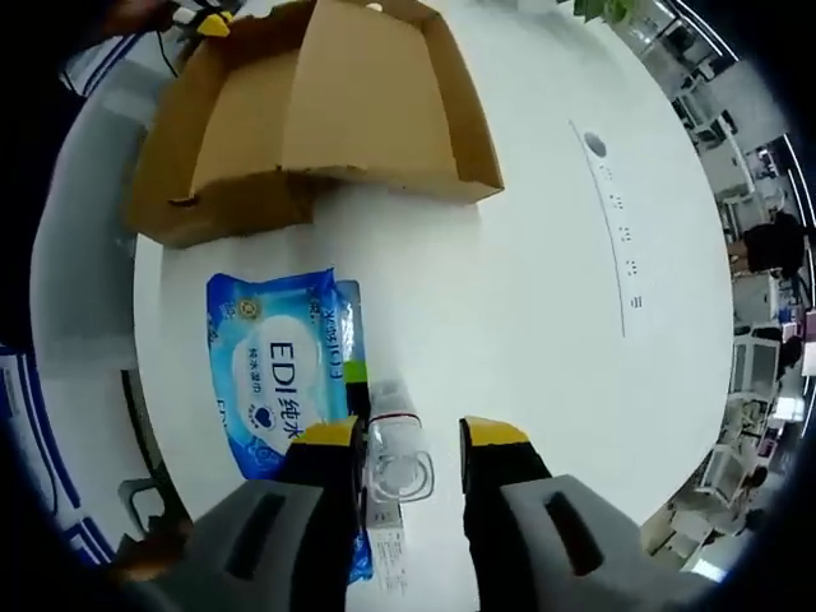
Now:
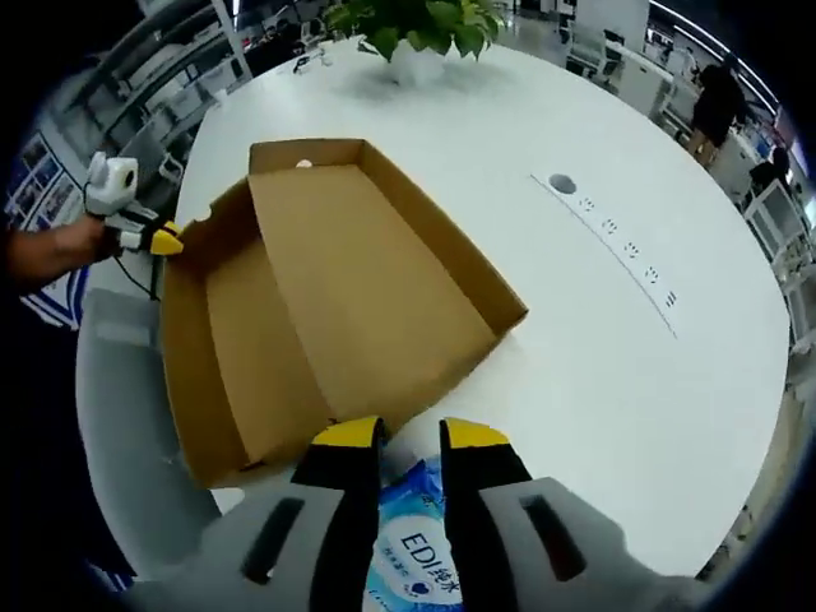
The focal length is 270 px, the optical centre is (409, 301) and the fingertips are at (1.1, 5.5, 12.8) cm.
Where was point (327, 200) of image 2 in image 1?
[378, 37]
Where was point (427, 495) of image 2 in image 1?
[318, 301]
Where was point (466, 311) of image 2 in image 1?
[444, 153]
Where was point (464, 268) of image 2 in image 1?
[463, 126]
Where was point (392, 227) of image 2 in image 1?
[422, 80]
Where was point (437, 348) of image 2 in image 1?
[404, 159]
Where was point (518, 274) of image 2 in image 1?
[511, 172]
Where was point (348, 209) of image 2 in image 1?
[392, 51]
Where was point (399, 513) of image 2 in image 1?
[281, 311]
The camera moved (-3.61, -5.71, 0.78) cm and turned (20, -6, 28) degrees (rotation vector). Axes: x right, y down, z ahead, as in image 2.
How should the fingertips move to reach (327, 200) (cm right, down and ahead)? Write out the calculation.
Match in image 1: (378, 37)
Lens distortion: too large to triangulate
Depth ≈ 26.5 cm
Right of the camera ≈ -8.8 cm
Down from the camera ≈ -10.8 cm
Offset = (right, down, depth) − fingertips = (-8.8, -10.8, 26.5) − (1.1, 5.5, 12.8) = (-9.9, -16.3, 13.7) cm
Between the fingers? no
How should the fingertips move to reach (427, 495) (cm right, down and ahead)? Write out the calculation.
Match in image 1: (318, 301)
Lens distortion: too large to triangulate
Depth ≈ 15.7 cm
Right of the camera ≈ 1.3 cm
Down from the camera ≈ 14.0 cm
Offset = (right, down, depth) − fingertips = (1.3, 14.0, 15.7) − (1.1, 5.5, 12.8) = (0.2, 8.5, 2.9) cm
Between the fingers? no
